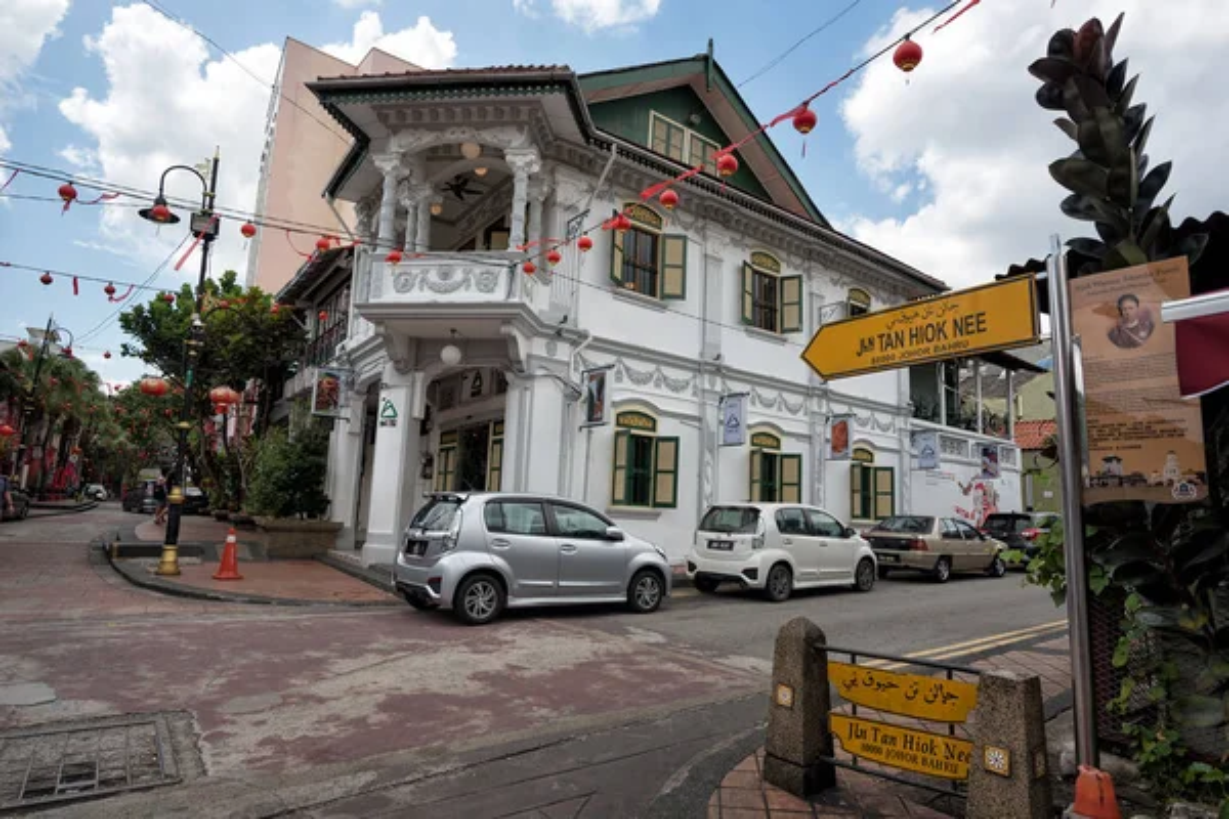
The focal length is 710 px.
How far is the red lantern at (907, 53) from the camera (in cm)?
587.9
